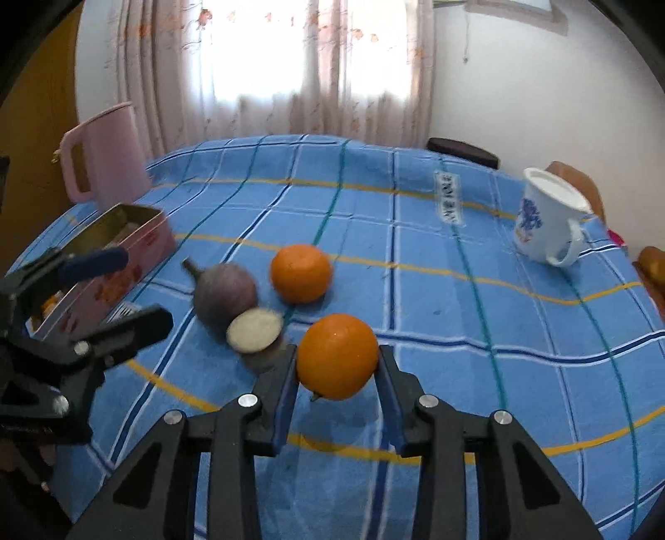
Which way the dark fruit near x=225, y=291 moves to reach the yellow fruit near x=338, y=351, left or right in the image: right.
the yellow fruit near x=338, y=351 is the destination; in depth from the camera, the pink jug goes closer
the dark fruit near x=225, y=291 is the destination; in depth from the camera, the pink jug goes closer
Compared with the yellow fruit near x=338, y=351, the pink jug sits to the left in the photo.
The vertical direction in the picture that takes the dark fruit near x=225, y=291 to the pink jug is up.
